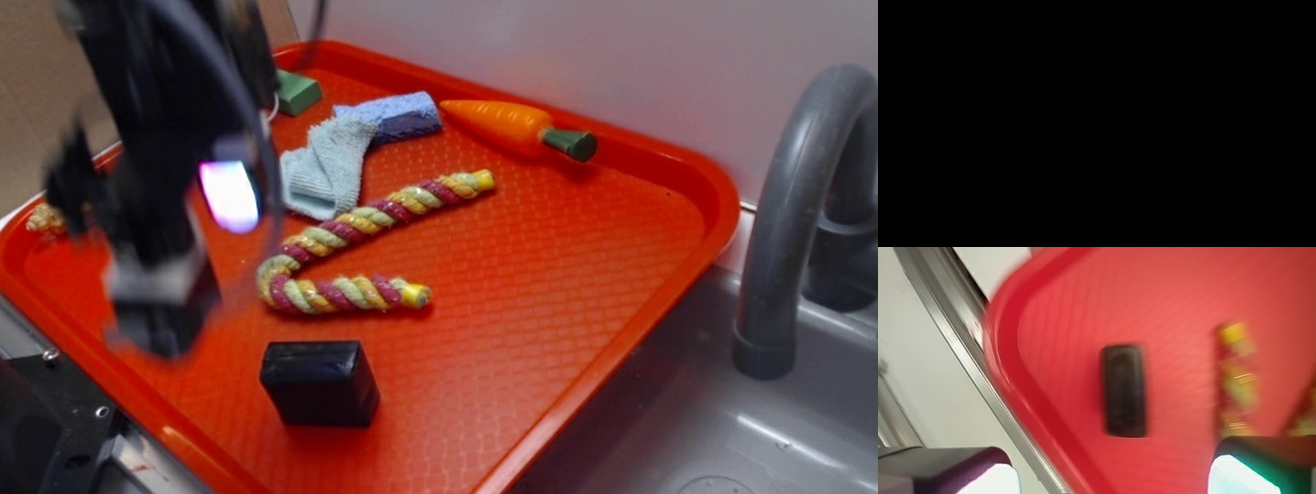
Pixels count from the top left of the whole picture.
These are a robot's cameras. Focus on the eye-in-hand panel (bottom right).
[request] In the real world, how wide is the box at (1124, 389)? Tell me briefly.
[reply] Just about 2.8 cm.
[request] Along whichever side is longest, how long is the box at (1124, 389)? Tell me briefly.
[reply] About 6.2 cm.
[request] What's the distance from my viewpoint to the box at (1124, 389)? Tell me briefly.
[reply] Roughly 16.6 cm from the viewpoint.
